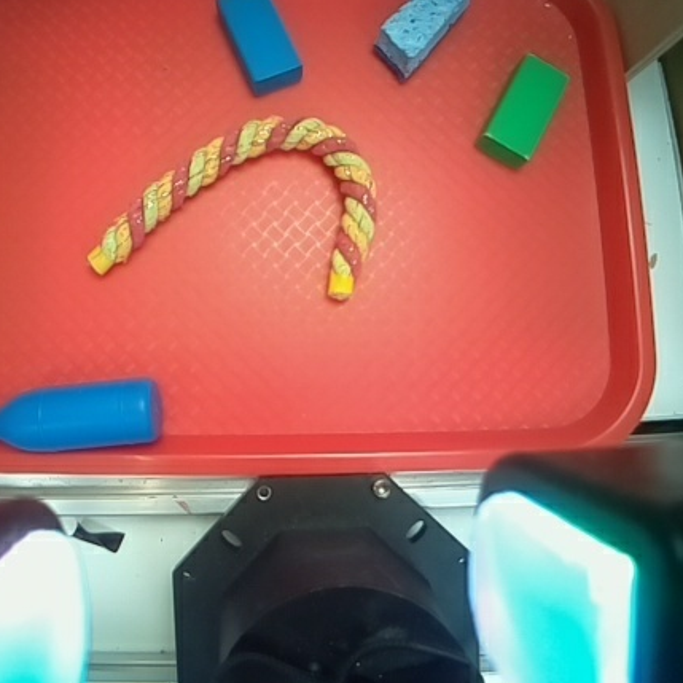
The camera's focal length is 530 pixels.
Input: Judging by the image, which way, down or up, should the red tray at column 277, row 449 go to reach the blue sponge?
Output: up
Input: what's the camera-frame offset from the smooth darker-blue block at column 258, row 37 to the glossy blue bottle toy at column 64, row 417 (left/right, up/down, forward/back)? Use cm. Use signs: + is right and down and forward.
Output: -9.3, +20.8, -3.9
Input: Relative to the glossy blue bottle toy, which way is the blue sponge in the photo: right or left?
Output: right
